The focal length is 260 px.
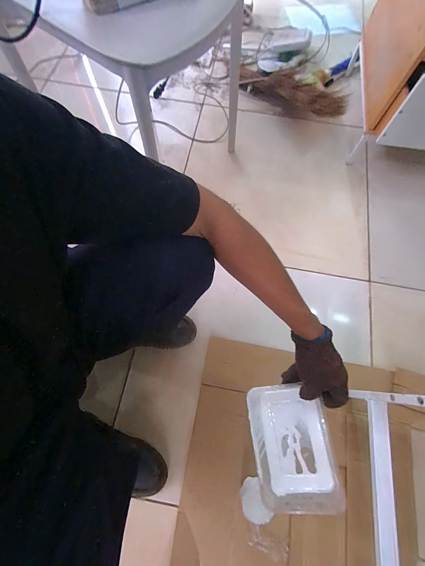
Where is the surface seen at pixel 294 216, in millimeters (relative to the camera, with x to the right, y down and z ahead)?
(262, -213, 833)

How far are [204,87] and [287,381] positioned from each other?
1.11m

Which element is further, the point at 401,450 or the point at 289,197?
the point at 289,197

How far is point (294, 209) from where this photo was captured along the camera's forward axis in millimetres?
841

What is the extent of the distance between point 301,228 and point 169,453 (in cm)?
71.1

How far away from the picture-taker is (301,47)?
3.317ft

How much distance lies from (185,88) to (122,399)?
1.12 metres

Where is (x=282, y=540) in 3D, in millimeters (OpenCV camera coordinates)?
(144, 525, 530)

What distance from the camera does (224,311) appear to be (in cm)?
74.2

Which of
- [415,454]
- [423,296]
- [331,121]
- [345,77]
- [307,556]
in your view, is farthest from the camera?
[345,77]

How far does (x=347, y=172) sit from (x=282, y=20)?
37.41 inches

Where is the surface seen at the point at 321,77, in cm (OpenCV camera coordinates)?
(43.3, -81.2, 102.9)

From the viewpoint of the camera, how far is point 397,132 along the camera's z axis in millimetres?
702

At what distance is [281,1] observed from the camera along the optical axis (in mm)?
1153

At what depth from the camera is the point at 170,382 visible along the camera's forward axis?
64.7 cm

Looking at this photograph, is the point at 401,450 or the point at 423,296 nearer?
the point at 401,450

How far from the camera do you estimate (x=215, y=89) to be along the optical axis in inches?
40.39

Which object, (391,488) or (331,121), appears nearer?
(391,488)

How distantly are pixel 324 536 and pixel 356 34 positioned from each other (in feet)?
5.86

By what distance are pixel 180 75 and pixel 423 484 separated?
147.0 centimetres

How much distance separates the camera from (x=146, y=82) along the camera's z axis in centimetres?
41.1

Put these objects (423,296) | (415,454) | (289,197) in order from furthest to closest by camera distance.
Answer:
(289,197) > (423,296) > (415,454)

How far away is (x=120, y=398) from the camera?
2.022ft
